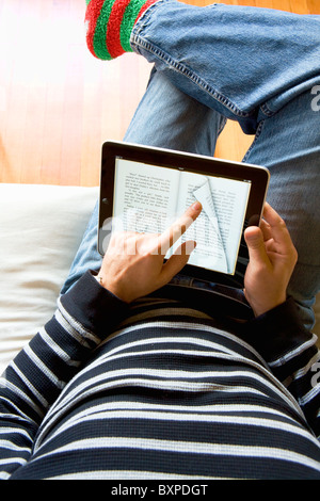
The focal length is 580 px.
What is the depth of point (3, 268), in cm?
96.7
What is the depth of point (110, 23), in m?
1.014
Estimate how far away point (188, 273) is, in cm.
91.5
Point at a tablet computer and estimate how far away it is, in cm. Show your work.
Location: (171, 193)
Edges: (102, 172), (258, 223)
Span in pixels = sqrt((258 - 102)^2 + (223 - 172)^2) = 164 px
Actual span: about 23.6 cm
Distance from the camera = focal length * actual span / span in pixels = 580 * 23.6 / 164 = 83.5 cm
